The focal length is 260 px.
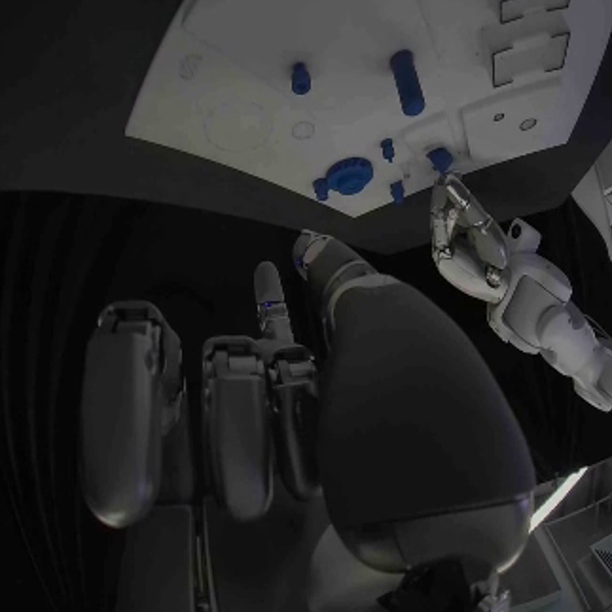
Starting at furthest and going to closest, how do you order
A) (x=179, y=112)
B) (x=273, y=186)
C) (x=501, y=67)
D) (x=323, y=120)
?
(x=273, y=186)
(x=323, y=120)
(x=179, y=112)
(x=501, y=67)

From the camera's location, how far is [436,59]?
137 mm

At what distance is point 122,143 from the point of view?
19.0cm

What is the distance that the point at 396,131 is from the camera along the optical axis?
9.49 inches

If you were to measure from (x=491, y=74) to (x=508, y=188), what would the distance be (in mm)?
350

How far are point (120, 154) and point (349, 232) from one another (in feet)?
1.57

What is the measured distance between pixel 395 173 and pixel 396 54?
0.666ft

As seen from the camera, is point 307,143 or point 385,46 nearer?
point 385,46

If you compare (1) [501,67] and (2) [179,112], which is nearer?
(1) [501,67]

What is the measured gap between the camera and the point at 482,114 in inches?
7.73

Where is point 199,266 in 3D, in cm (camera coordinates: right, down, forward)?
(-32.9, -9.9, 75.1)

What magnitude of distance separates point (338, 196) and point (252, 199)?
0.13m

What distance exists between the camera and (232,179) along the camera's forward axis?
296 mm

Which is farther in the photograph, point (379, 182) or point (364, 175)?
point (379, 182)

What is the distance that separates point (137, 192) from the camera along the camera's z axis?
26.5 centimetres

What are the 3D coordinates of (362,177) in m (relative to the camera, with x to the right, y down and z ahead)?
(0.070, -0.132, 0.303)

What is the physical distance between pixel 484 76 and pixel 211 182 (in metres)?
0.31

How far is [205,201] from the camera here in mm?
332

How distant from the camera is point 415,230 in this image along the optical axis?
2.048 ft

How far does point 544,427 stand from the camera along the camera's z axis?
0.83 m

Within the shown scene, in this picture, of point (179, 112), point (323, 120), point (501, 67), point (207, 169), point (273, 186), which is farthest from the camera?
point (273, 186)

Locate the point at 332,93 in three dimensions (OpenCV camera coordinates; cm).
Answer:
(1.8, -13.2, 17.2)

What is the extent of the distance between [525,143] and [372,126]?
225 millimetres
